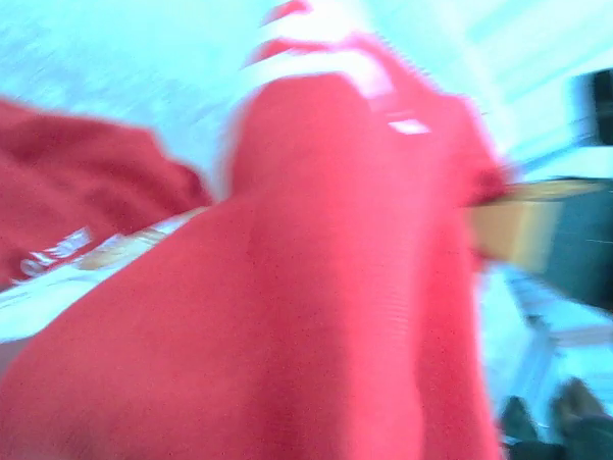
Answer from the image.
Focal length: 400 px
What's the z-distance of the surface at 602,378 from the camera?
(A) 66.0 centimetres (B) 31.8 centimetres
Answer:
A
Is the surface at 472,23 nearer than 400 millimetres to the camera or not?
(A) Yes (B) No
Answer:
B
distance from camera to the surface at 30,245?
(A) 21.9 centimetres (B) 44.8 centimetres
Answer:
A
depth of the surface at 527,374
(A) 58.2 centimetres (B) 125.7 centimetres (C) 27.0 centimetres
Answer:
A
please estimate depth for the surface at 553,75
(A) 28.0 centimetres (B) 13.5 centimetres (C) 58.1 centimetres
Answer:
C
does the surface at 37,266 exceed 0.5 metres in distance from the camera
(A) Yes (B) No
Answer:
B
